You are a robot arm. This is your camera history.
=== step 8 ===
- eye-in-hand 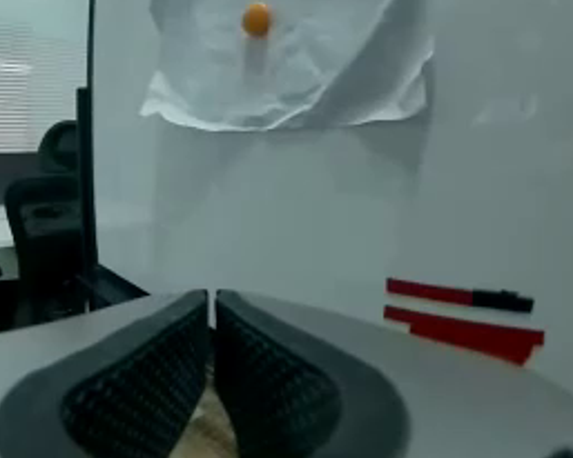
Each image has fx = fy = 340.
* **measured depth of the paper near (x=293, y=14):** 23.8 cm
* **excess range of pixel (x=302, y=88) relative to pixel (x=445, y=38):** 6.4 cm
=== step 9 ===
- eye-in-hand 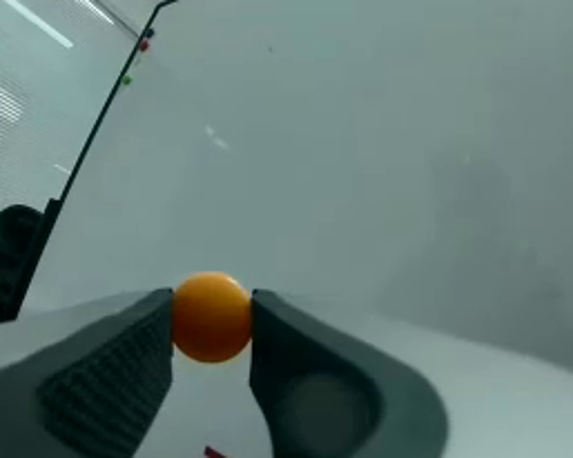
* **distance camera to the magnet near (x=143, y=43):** 67.2 cm
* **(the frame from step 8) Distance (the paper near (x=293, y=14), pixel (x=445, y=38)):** 12.2 cm
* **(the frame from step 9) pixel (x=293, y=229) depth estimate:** 36.6 cm
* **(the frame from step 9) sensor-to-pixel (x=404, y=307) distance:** 30.1 cm
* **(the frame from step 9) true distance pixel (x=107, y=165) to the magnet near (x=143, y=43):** 35.2 cm
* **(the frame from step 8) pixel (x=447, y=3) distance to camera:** 17.9 cm
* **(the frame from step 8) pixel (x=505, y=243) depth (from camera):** 20.2 cm
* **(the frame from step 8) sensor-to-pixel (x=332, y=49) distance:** 22.8 cm
